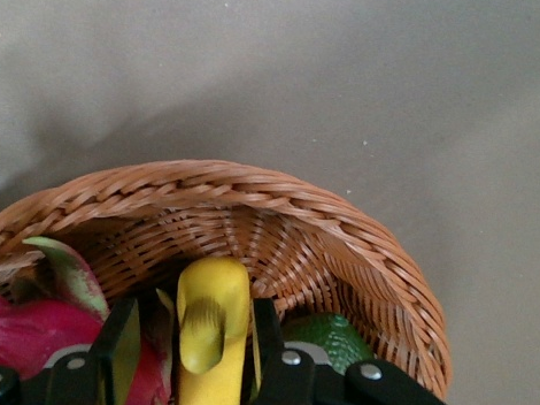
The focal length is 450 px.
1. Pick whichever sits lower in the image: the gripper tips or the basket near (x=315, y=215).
the gripper tips
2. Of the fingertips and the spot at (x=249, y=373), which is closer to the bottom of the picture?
the spot at (x=249, y=373)
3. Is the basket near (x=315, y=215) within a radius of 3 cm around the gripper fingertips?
no
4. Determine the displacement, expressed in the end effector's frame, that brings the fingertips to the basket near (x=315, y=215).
right 4.8 cm, then up 3.5 cm, then forward 2.2 cm
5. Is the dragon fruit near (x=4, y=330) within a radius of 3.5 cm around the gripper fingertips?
no
